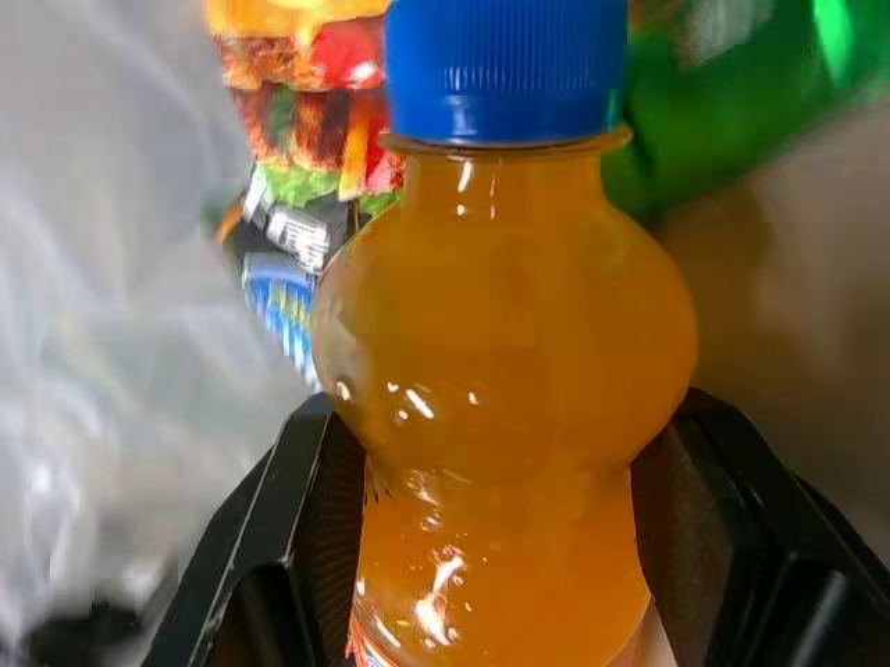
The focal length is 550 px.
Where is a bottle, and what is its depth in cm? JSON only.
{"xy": [502, 403], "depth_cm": 6.6}
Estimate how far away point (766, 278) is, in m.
0.082
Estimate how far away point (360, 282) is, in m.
0.072
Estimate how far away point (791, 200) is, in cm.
7.8
